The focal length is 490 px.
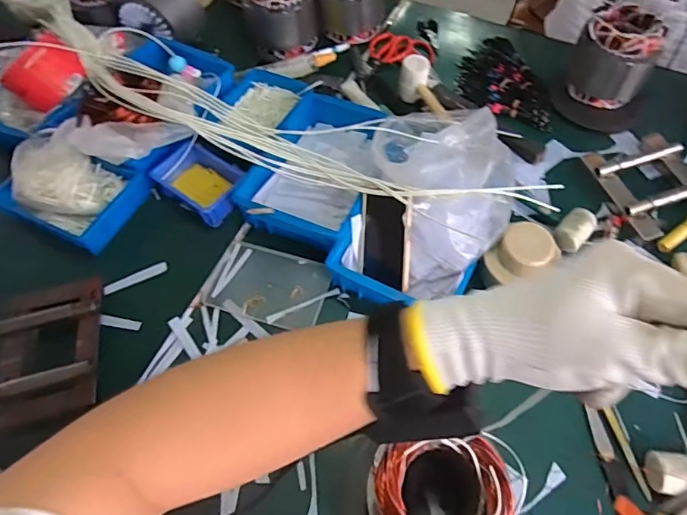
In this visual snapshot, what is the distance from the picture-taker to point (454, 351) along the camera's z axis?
0.814 feet

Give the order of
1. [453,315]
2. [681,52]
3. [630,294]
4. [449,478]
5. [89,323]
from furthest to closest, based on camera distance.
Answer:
1. [681,52]
2. [89,323]
3. [449,478]
4. [453,315]
5. [630,294]

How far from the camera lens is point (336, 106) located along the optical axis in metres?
0.938

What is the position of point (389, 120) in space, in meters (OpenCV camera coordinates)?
(0.079, -0.233, 0.802)

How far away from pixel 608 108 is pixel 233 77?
78.9cm

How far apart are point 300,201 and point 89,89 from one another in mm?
459

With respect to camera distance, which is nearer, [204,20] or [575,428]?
[575,428]

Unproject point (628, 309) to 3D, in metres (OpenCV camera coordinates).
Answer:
(0.130, 0.023, 0.215)

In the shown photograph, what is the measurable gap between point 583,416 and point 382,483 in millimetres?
339

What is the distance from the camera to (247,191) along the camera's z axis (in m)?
0.833

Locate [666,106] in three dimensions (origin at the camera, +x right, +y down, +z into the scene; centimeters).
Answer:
(65.8, -30.8, 92.6)

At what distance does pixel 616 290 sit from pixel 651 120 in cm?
91.2

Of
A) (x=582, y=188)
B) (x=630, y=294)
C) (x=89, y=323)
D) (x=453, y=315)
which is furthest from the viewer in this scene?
(x=582, y=188)

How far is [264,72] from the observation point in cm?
100.3

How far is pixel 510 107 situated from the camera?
0.972m

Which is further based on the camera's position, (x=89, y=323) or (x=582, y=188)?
(x=582, y=188)

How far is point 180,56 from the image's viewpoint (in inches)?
38.48

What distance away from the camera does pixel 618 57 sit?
85.2 centimetres

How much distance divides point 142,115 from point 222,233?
10.62 inches

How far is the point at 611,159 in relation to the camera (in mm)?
924

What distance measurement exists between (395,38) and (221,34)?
0.410 m

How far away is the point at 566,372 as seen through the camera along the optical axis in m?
0.223

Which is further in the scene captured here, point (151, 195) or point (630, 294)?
point (151, 195)
